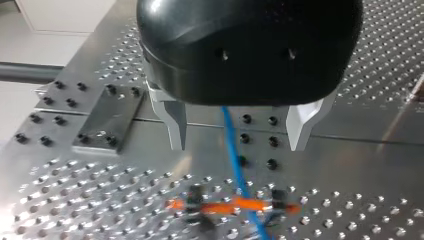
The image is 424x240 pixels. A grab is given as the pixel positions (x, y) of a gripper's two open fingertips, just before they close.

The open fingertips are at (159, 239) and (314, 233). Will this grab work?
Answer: Yes

